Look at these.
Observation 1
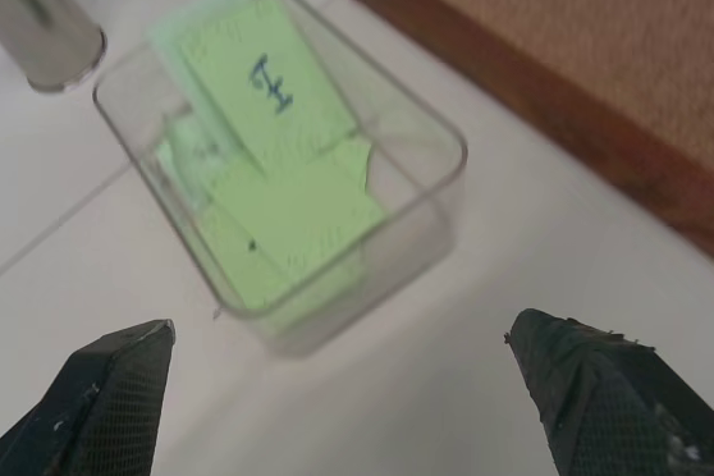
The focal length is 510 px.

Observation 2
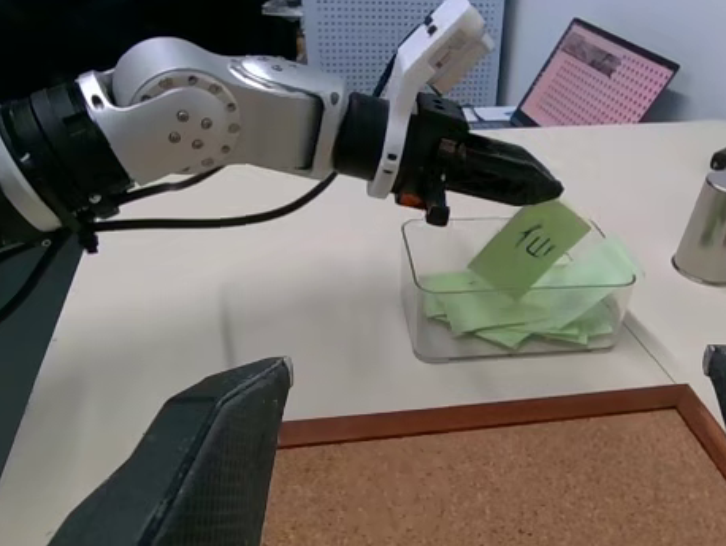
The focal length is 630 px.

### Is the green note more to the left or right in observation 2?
right

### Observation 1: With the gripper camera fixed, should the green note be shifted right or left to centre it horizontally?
right

